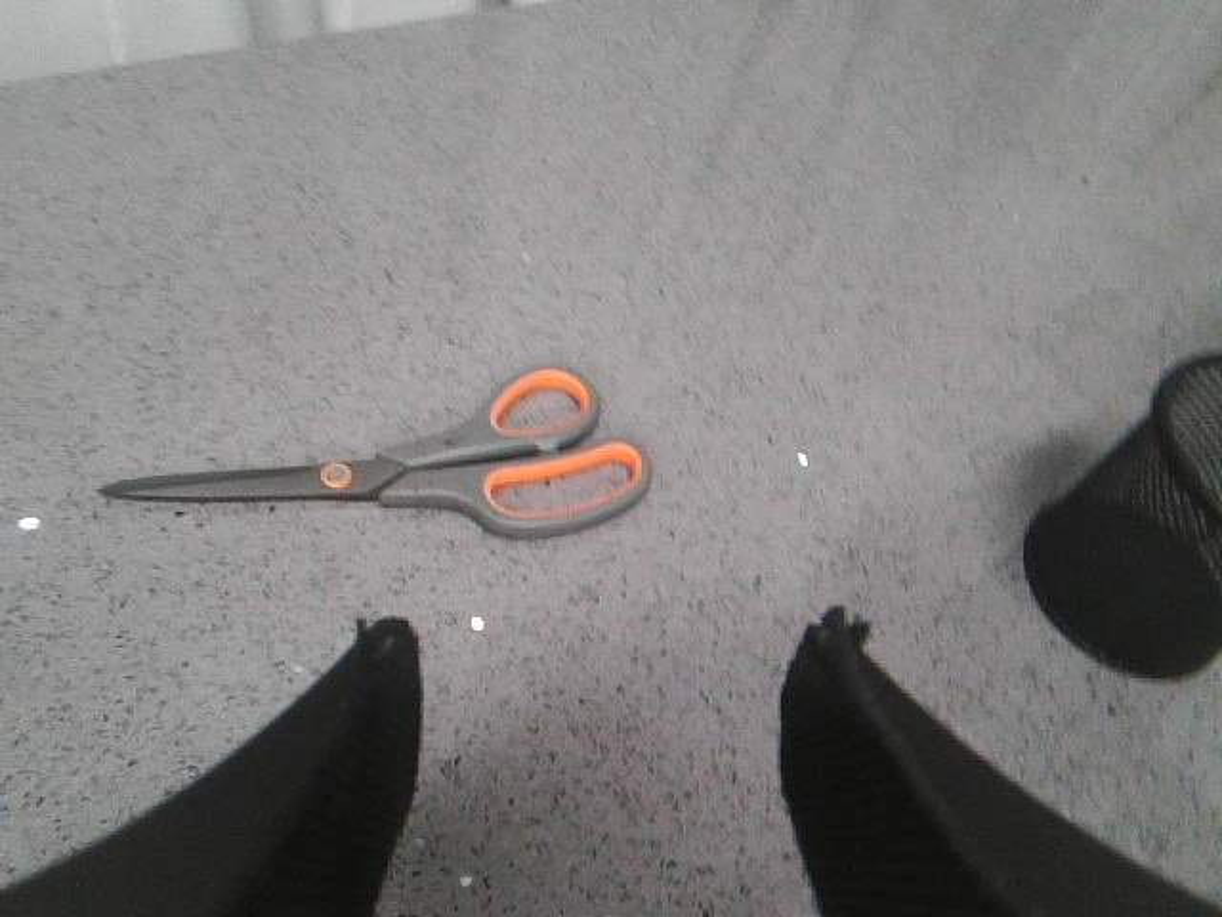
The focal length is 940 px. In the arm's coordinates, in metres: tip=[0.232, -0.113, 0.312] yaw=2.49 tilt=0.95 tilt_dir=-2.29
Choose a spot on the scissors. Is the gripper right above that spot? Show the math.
Scissors: at (461, 469)
Where the gripper would land: (517, 907)
Error right in the picture ~ -0.032 m
Error up in the picture ~ 0.149 m
Picture right, in the arm's axes = (cos(yaw), sin(yaw)) = (cos(2.49), sin(2.49)) = (-0.795, 0.606)
Picture up, in the arm's axes = (-sin(yaw), cos(yaw)) = (-0.606, -0.795)
Move = error right * picture right + error up * picture up = -0.032 * (-0.795, 0.606) + 0.149 * (-0.606, -0.795) = (-0.065, -0.138) m
Target = tip + move = (0.232, -0.113) + (-0.065, -0.138) = (0.167, -0.251) m
Length of the move = sqrt((-0.065)**2 + (-0.138)**2) = 0.153 m
Lined up (within 0.02 m)? 0.153 >= 0.02, so no
